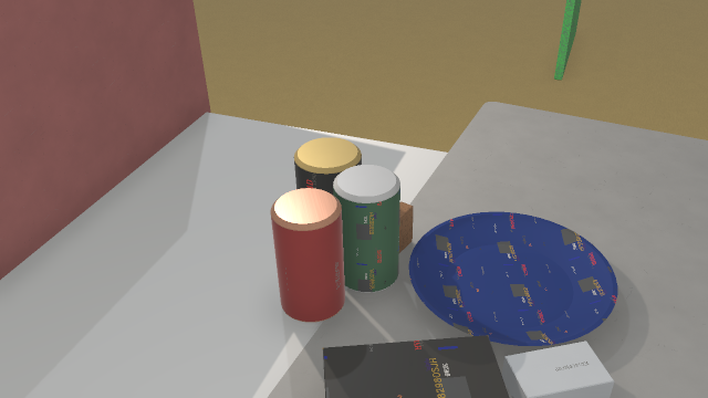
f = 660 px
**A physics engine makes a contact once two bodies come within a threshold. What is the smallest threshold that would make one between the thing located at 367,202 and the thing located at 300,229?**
Approximately 5 millimetres.

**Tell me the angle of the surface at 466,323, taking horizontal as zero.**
Approximately 26 degrees.

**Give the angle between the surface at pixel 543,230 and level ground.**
Approximately 29 degrees.

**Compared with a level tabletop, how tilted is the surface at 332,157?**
Approximately 0 degrees.

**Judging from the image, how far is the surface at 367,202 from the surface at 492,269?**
Approximately 181 millimetres.

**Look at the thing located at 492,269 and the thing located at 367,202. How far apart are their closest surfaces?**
Approximately 11 millimetres.

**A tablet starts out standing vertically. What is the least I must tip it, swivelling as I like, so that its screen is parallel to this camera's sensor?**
Approximately 34 degrees.

